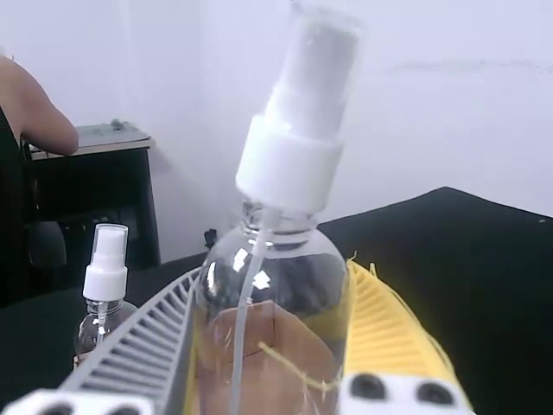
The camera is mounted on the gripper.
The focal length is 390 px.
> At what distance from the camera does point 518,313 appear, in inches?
15.8
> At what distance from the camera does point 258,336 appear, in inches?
4.0
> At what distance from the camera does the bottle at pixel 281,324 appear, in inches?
4.0
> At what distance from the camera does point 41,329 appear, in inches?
15.5
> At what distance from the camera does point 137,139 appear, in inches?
67.5
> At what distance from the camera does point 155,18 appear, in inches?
66.0
